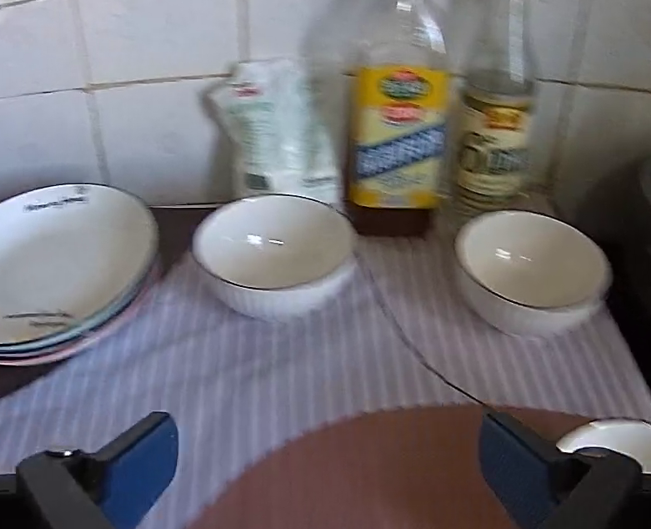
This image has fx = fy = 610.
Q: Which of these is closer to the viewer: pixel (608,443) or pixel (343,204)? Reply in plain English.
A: Pixel (608,443) is in front.
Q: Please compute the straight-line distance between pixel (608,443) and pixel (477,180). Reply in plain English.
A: 27.8 cm
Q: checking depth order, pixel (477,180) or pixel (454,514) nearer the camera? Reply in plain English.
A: Pretty sure it's pixel (454,514).
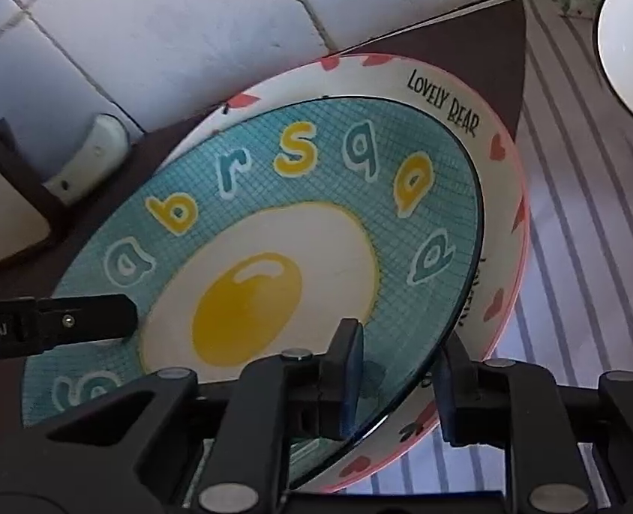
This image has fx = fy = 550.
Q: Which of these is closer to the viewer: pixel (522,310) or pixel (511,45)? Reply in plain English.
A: Pixel (522,310) is in front.
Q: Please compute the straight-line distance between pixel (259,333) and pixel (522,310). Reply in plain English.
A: 9.6 cm
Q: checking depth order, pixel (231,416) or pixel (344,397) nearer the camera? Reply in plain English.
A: Pretty sure it's pixel (231,416).
